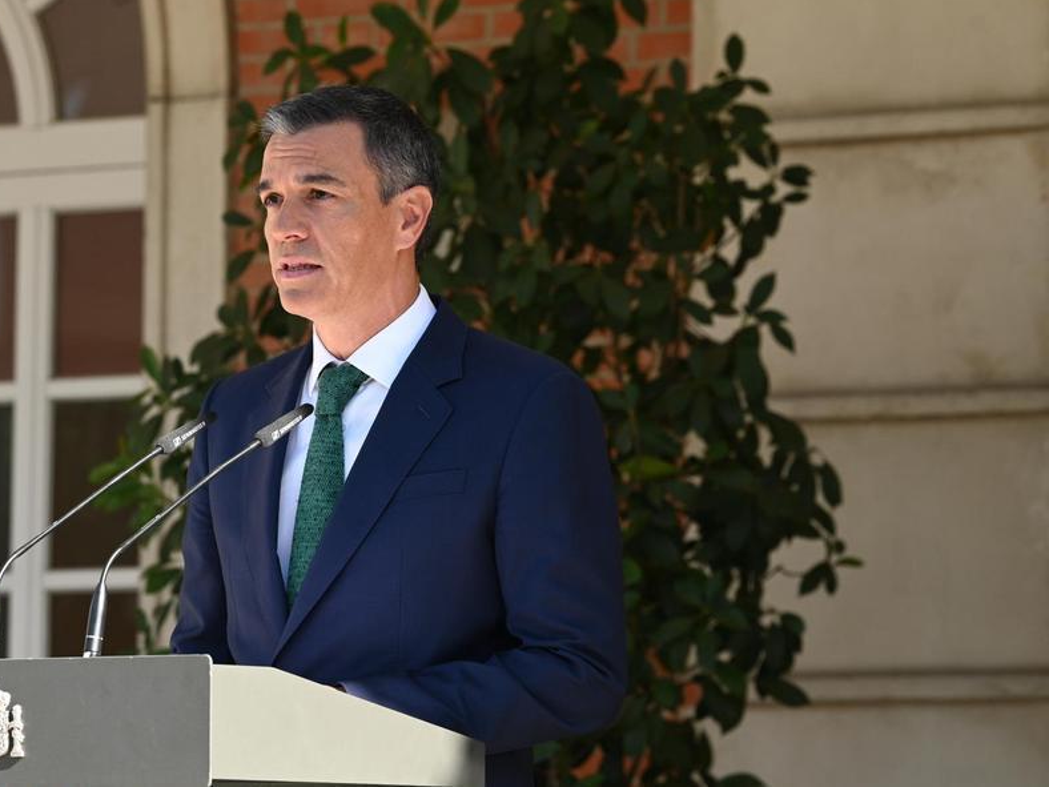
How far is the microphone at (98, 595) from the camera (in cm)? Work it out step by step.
Opposite edges: (303, 404), (83, 657)
Actual size across the view ≈ 29.5 cm
Size in pixels = sqrt((303 - 83)^2 + (657 - 404)^2) = 335 px
Focal length ≈ 5160 px
Depth = focal length * actual size / size in pixels = 5160 * 29.5 / 335 = 454.4 cm
